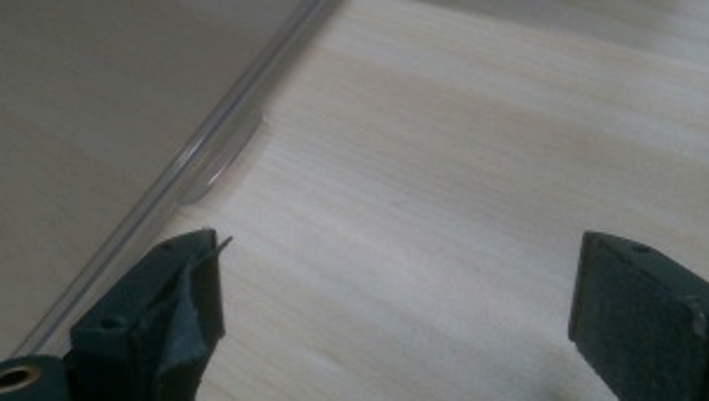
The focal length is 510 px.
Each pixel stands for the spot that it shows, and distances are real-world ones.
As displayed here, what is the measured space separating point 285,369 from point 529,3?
0.506 feet

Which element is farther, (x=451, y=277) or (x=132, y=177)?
(x=132, y=177)

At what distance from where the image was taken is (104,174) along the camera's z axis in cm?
19.8

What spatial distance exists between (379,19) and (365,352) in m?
0.132

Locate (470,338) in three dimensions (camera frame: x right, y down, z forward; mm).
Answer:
(31, 37, 133)

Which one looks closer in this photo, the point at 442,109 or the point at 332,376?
the point at 332,376

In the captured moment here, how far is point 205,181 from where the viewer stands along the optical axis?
183 millimetres

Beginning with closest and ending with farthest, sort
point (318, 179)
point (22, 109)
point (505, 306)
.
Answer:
point (505, 306) → point (318, 179) → point (22, 109)

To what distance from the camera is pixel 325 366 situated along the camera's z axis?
0.138m

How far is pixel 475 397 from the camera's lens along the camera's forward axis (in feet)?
0.412

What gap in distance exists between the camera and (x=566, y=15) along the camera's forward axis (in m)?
0.184

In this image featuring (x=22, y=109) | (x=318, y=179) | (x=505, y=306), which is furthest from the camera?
(x=22, y=109)

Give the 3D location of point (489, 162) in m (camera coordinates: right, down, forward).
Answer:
(0.042, -0.012, 0.160)

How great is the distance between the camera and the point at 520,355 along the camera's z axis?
12.9 centimetres

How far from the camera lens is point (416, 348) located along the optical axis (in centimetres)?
13.5

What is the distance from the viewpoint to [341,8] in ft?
0.704

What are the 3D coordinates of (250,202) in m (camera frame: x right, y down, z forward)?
(-0.035, 0.001, 0.173)

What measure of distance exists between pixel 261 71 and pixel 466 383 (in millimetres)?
141

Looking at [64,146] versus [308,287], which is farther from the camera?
[64,146]

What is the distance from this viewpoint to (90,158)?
8.04 inches

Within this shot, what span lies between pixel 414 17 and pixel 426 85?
0.119ft

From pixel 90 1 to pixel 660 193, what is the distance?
27.0 centimetres

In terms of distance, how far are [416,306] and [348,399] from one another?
3.1 centimetres
